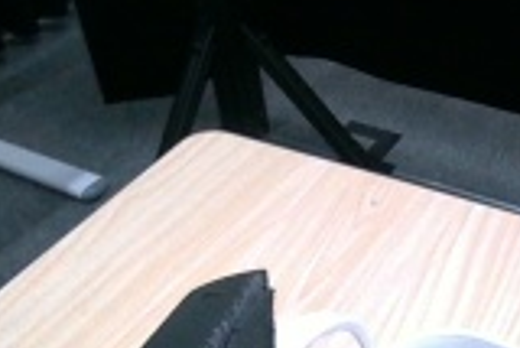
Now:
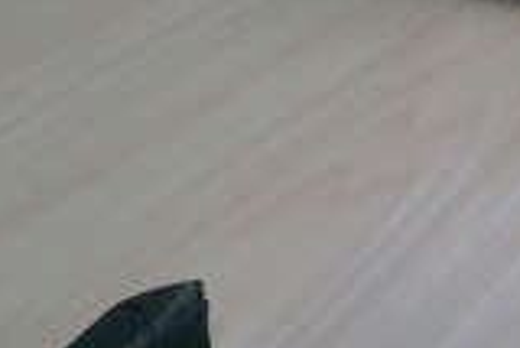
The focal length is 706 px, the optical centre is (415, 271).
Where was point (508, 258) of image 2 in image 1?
out of view
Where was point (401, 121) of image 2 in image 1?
out of view
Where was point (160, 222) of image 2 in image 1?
out of view
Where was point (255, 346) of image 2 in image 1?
out of view
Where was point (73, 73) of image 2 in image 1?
out of view
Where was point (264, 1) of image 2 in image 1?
out of view
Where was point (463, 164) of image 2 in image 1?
out of view
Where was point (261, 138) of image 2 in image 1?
out of view
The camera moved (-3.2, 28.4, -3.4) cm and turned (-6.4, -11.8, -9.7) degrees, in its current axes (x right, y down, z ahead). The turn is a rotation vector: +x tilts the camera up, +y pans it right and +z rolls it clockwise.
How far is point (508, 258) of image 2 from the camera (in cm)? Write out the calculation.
Same point in image 1: out of view, so can't triangulate
Estimated depth ~ 21.0 cm
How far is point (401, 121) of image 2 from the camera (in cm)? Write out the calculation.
Same point in image 1: out of view, so can't triangulate
Estimated depth ~ 25.1 cm
